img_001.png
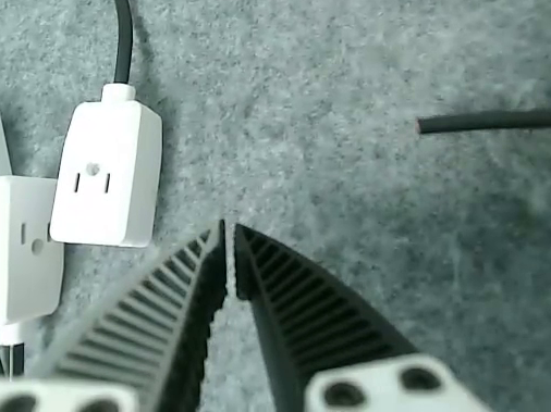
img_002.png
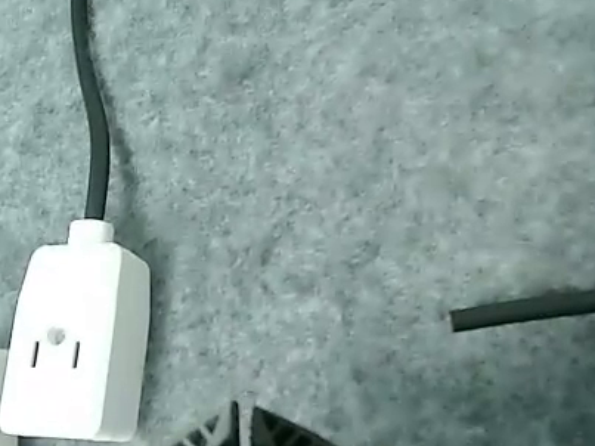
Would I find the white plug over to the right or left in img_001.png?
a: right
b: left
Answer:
b
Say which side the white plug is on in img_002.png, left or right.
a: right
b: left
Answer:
b
